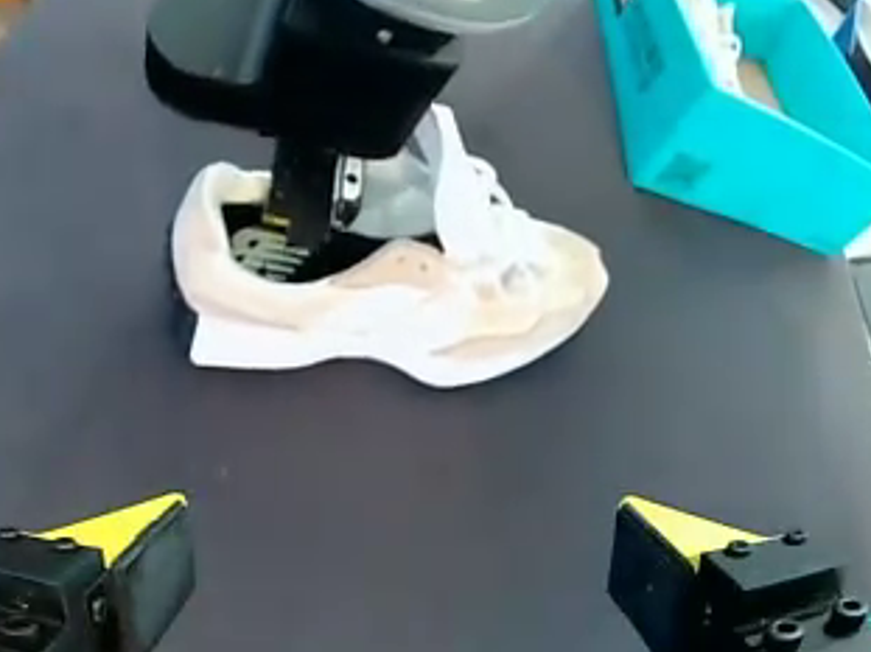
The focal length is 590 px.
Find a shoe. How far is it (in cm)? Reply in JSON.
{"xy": [455, 306], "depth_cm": 33.5}
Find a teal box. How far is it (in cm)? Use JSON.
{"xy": [807, 172], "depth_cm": 46.2}
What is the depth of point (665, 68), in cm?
48.7
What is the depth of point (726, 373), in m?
0.45
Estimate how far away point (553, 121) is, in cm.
54.3
